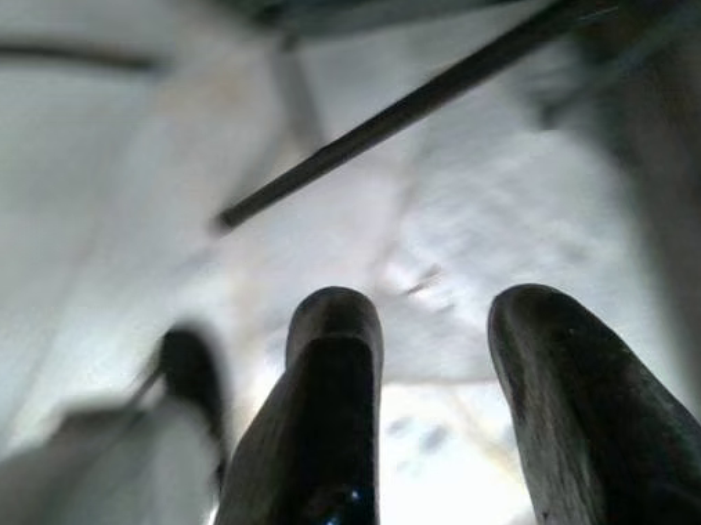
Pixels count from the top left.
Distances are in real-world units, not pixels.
Please give distance of the spot at pixel (116, 297) from the spot at pixel (408, 263). 339 millimetres.
How much distance separates the camera from the spot at pixel (411, 292)? 687 millimetres.
Farther one, the spot at pixel (531, 289) or the spot at pixel (166, 100)? The spot at pixel (166, 100).
How far into the scene is the spot at pixel (408, 263), counting from the camera? 689 millimetres.
What's the range from the camera to the spot at pixel (324, 250)? 661 millimetres.
the spot at pixel (116, 297) further from lens than the spot at pixel (477, 245) No.
Please determine how far apart the spot at pixel (531, 289) and the spot at pixel (166, 100) are. 611 millimetres.
